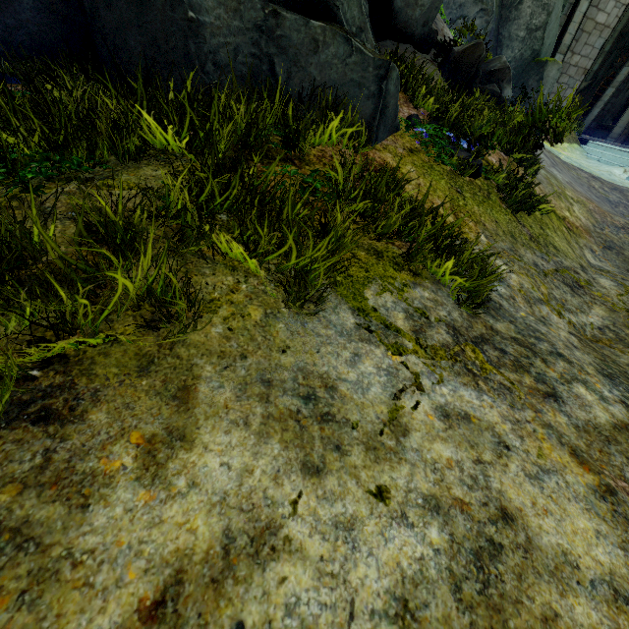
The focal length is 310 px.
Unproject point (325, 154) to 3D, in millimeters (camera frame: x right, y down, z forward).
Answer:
(107, -1514, 2980)

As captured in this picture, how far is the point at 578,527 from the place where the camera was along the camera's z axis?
105cm

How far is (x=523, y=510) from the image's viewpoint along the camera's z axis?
1048 millimetres

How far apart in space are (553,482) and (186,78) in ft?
12.1

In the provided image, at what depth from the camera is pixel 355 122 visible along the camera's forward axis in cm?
298

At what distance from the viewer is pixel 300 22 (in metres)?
2.87

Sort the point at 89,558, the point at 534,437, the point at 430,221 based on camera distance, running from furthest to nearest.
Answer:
the point at 430,221 > the point at 534,437 > the point at 89,558

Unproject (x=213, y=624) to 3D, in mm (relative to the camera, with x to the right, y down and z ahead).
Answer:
(-218, 672, 682)

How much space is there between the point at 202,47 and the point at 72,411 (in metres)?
3.22

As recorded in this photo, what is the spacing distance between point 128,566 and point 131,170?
2116mm

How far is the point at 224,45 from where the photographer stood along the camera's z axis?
282 centimetres

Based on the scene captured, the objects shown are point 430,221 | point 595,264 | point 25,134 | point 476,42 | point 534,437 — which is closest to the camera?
point 534,437

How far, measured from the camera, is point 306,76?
10.1 ft

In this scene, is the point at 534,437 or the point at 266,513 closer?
the point at 266,513

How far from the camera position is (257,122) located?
8.18ft

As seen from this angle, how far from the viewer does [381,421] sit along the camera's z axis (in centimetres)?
118

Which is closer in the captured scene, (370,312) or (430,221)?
(370,312)

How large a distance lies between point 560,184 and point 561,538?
7.86 metres

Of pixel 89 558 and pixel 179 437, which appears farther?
pixel 179 437

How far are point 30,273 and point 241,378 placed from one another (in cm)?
74

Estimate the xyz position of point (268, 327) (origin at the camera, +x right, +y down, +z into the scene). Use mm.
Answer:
(-199, 58, 1367)

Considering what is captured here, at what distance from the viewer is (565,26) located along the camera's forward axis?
48.3ft

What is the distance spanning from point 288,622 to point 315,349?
86cm
